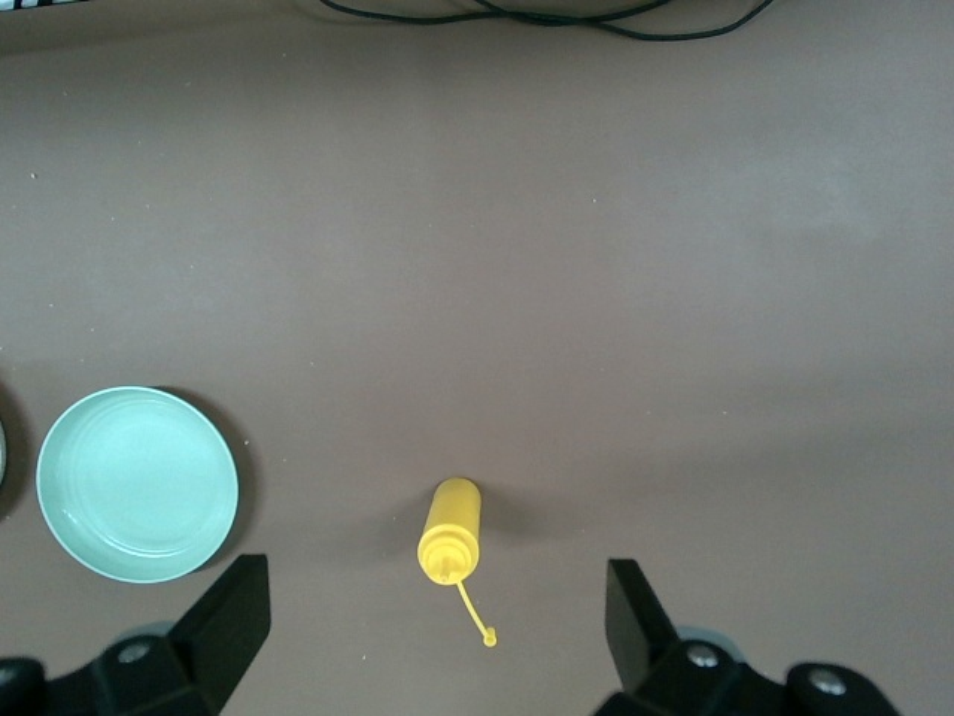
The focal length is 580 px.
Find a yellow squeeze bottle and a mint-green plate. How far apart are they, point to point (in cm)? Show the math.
Yellow squeeze bottle: pixel (449, 548), depth ≈ 43.7 cm
Mint-green plate: pixel (137, 481), depth ≈ 58.3 cm
Offset in the image plane ≈ 32.6 cm
Depth offset = 58.3 - 43.7 = 14.6 cm
Total distance = √(offset in the image plane² + depth offset²) = √(32.6² + 14.6²) = 35.7 cm
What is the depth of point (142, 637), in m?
0.109
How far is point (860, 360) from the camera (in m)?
0.568
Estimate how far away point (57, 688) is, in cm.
10.3
